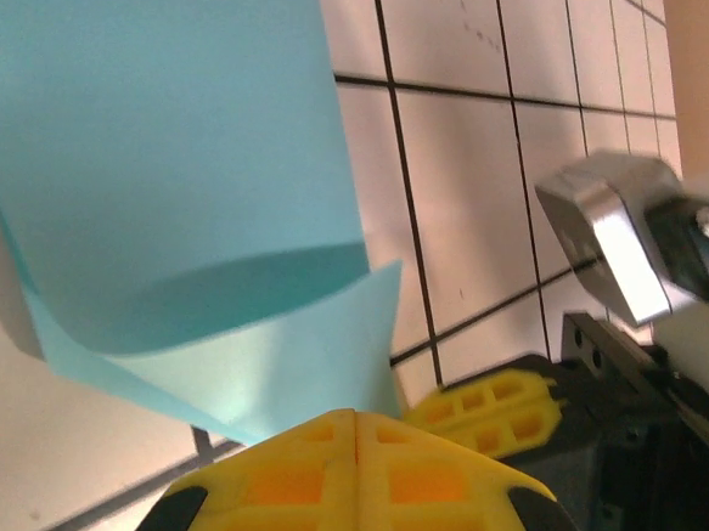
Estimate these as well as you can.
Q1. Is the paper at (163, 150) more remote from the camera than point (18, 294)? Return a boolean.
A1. true

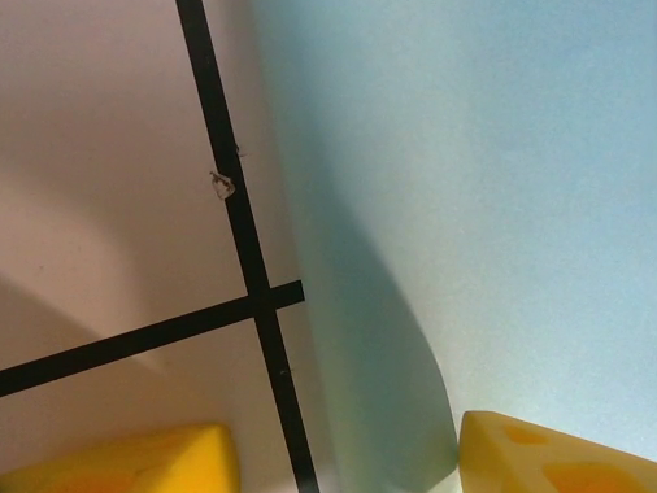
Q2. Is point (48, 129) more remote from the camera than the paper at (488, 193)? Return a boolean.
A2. false

